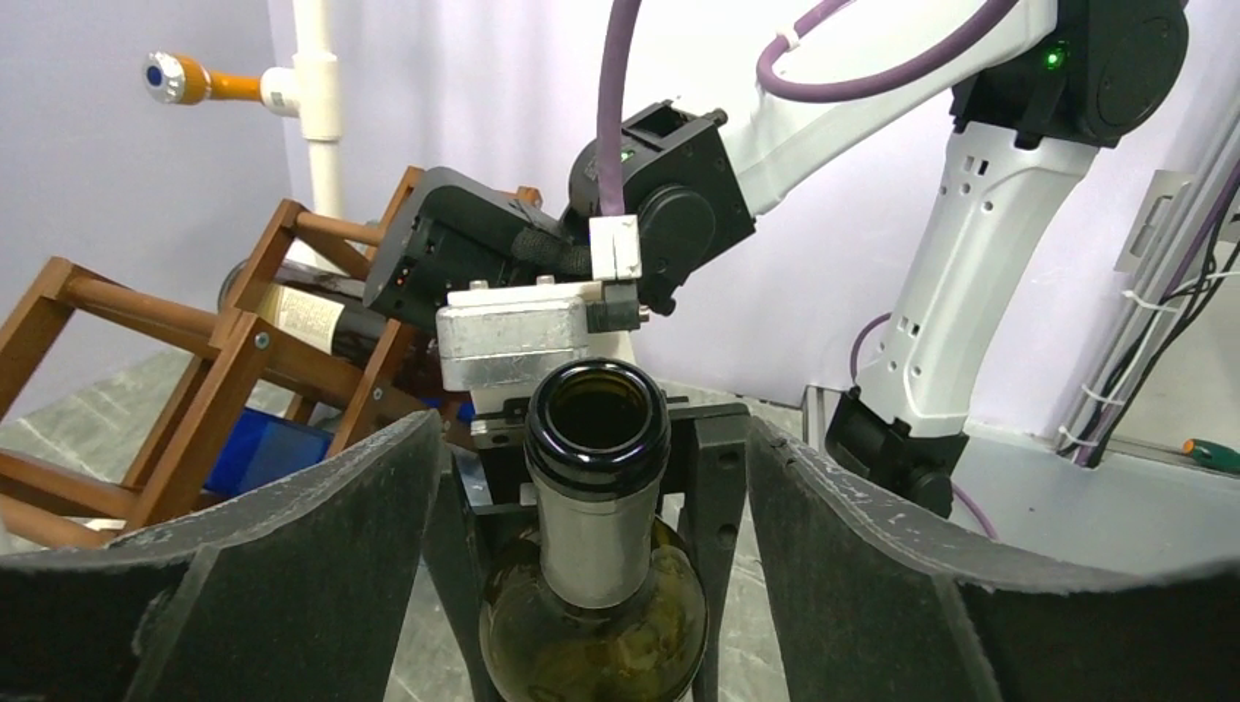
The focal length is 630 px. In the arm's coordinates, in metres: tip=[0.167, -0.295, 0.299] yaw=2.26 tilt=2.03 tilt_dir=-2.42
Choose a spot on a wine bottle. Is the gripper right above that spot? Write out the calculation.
Wine bottle: pixel (591, 622)
Spot straight below the gripper: (575, 656)
Error right in the picture ≈ 0.004 m
Error up in the picture ≈ 0.006 m
Picture right, in the arm's axes = (cos(yaw), sin(yaw)) = (cos(2.26), sin(2.26)) = (-0.636, 0.772)
Picture up, in the arm's axes = (-sin(yaw), cos(yaw)) = (-0.772, -0.636)
Move = error right · picture right + error up · picture up = 0.004 · (-0.636, 0.772) + 0.006 · (-0.772, -0.636) = (-0.007, -0.001) m
Goal = tip + move = (0.167, -0.295) + (-0.007, -0.001) = (0.160, -0.296) m
Distance to move = √((-0.007)² + (-0.001)²) = 0.007 m
Lined up (within 0.02 m)? 0.007 < 0.02, so yes
